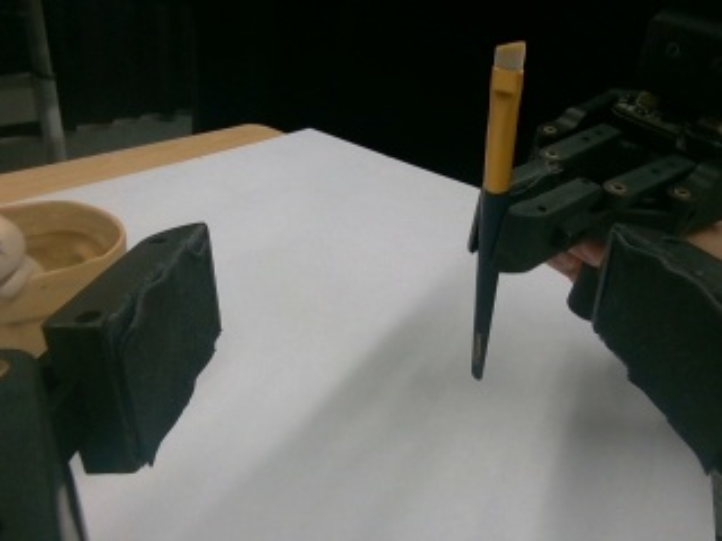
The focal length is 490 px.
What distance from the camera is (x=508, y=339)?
343 millimetres

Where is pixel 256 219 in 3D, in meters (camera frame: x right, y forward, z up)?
(-0.091, 0.430, 0.044)

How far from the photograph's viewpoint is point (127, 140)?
2241mm

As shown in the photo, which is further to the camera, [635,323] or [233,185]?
[233,185]

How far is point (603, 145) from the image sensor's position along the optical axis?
0.197m

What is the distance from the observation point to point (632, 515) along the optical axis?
0.235 m

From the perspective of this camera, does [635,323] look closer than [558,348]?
Yes

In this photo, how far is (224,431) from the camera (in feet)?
0.790

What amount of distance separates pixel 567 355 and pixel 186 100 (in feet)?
8.824

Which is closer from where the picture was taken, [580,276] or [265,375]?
[580,276]

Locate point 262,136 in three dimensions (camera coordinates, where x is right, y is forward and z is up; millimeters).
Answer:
(-135, 679, 185)

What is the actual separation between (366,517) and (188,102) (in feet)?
9.077

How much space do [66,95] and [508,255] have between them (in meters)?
2.444

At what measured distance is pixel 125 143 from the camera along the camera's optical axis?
2.205 meters

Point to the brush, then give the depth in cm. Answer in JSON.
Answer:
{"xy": [502, 125], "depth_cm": 13.0}

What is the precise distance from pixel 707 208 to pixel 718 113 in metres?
0.045

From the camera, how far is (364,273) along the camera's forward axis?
1.262 ft

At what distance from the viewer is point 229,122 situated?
4.871 ft
